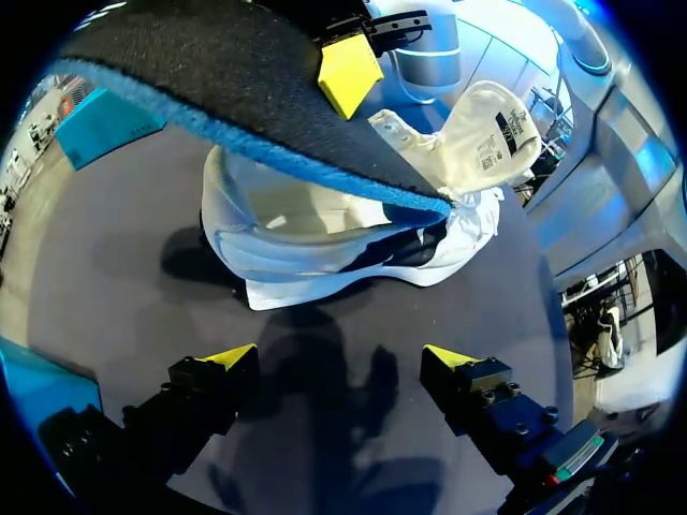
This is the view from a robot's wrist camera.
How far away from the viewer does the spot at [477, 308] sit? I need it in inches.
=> 8.3 in.
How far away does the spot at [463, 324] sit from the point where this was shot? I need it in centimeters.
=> 19.9 cm.
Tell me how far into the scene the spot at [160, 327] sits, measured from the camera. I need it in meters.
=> 0.151 m.
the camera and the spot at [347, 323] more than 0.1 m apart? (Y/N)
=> Y.
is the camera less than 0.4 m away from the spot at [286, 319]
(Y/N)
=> Y.
